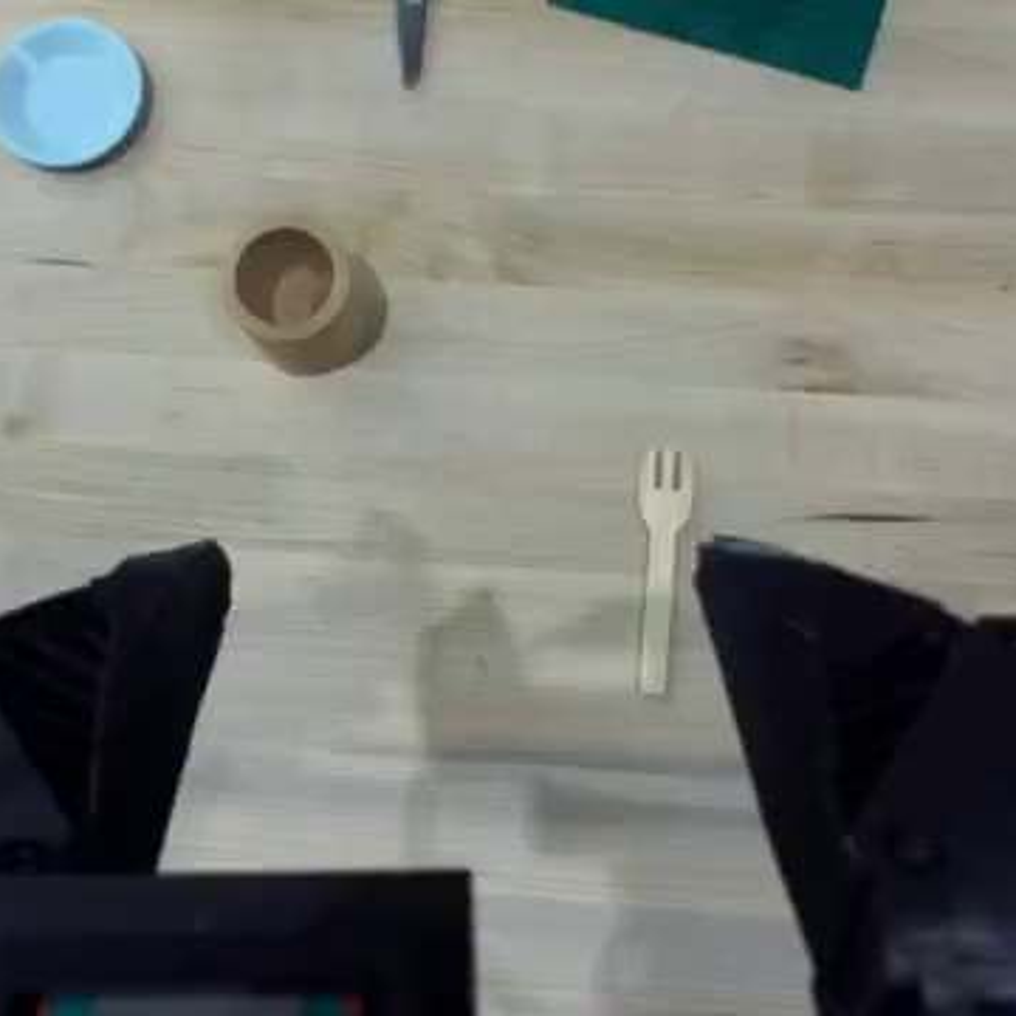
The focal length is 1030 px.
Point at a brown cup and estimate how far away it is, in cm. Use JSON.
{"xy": [303, 292], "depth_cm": 47.4}
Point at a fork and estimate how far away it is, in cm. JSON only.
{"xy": [664, 475], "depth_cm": 48.0}
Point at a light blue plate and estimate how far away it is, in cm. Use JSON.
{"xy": [69, 83], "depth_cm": 52.1}
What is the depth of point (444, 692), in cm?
47.2
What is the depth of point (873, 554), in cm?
47.3
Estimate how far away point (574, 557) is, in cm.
47.9
